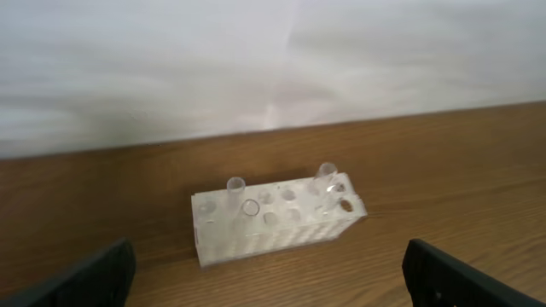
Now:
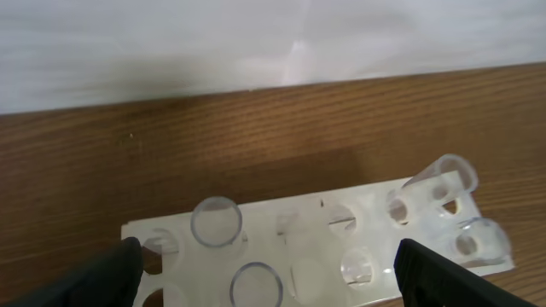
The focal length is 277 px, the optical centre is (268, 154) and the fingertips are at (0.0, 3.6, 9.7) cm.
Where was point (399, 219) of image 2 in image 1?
[315, 195]
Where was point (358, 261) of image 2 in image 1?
[295, 211]
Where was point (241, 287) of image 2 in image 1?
[245, 207]
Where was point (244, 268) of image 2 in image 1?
[246, 200]
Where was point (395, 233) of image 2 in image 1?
[313, 200]
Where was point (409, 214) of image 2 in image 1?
[320, 192]
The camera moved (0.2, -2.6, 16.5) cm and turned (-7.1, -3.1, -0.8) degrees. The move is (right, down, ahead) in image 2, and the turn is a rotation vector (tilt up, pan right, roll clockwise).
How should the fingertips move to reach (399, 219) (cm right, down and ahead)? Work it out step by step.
In image 1: (315, 195)
Lens distortion: small
Corrected for the turn = (315, 195) rotated by (7.1, 3.1, 0.8) degrees = (330, 161)
Disparity in x = 330 - 399 = -69 px
Pixels from centre = 330 - 268 = 62 px
Depth = (focal length × move right - pixels from centre × move ahead) / disparity = (277 × 0.2 - 62 × 16.5) / (-69) = (55.4 - 1023) / (-69) = -967.6 / (-69) = 14.0 cm
Right of the camera = (x - centre x) × depth / focal length = (399 - 268) × 14.0 / 277 = 6.6 cm
Down from the camera = (y - centre y) × depth / focal length = (219 - 154) × 14.0 / 277 = 3.3 cm
From the fingertips = (right, down, depth) - fingertips = (6.6, 3.3, 14.0) - (0.0, 3.6, 9.7) = (6.6, -0.3, 4.3) cm
Between the fingers? no
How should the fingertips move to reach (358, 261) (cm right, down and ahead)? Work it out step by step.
In image 1: (295, 211)
Lens distortion: small
Corrected for the turn = (295, 211) rotated by (7.1, 3.1, 0.8) degrees = (309, 177)
Disparity in y = 177 - 261 = -84 px
Pixels from centre = 177 - 154 = 23 px
Depth = (focal length × move down - pixels from centre × move ahead) / disparity = (277 × (-2.6) - 23 × 16.5) / (-84) = (-720.2 - 379.5) / (-84) = -1099.7 / (-84) = 13.1 cm
Right of the camera = (x - centre x) × depth / focal length = (358 - 268) × 13.1 / 277 = 4.3 cm
Down from the camera = (y - centre y) × depth / focal length = (261 - 154) × 13.1 / 277 = 5.1 cm
From the fingertips = (right, down, depth) - fingertips = (4.3, 5.1, 13.1) - (0.0, 3.6, 9.7) = (4.3, 1.5, 3.4) cm
Between the fingers? no
